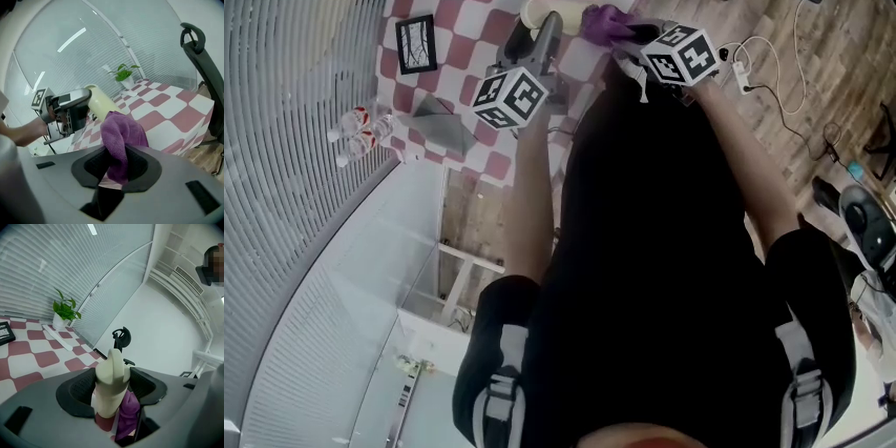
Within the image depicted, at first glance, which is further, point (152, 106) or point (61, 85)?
point (61, 85)

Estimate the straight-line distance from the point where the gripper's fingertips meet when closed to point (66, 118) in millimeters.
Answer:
142

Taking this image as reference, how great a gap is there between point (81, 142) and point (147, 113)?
1.411 ft

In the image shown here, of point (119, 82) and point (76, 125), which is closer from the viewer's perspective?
point (76, 125)

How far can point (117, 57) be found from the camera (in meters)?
0.502

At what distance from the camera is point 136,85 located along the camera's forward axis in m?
0.495

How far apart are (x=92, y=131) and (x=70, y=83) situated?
1.729 ft

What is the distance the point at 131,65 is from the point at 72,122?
668 mm

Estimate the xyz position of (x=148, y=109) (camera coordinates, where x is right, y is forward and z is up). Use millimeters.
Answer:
(141, 237, 9)

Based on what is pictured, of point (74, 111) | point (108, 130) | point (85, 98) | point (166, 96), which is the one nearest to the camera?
point (108, 130)

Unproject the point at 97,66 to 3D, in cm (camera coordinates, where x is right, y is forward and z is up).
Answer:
(-13.7, 53.6, 41.5)

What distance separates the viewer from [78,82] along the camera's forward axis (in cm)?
58.7

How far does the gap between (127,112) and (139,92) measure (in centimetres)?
17.7

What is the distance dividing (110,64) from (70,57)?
0.399 m

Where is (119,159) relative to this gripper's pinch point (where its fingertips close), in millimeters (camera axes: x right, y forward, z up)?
(8, -25, -16)

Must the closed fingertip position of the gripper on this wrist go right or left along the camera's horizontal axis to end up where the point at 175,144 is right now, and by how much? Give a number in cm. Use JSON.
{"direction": "right", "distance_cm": 13.8}

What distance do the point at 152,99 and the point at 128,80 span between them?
0.290m

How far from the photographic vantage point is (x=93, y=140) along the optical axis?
334 mm

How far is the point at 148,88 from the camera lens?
34.2 cm

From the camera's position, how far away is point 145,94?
1.072 ft

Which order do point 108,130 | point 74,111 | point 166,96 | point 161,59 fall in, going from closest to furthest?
point 108,130 → point 74,111 → point 166,96 → point 161,59

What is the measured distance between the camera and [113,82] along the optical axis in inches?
24.11

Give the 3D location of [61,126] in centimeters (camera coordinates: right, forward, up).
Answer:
(-13.0, 14.9, -3.7)

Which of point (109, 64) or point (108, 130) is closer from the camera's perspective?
point (108, 130)

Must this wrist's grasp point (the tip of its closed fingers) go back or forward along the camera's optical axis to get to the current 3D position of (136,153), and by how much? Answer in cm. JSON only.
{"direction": "back", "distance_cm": 3.9}

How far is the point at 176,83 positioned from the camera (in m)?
0.604

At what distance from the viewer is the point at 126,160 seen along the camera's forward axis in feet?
0.274
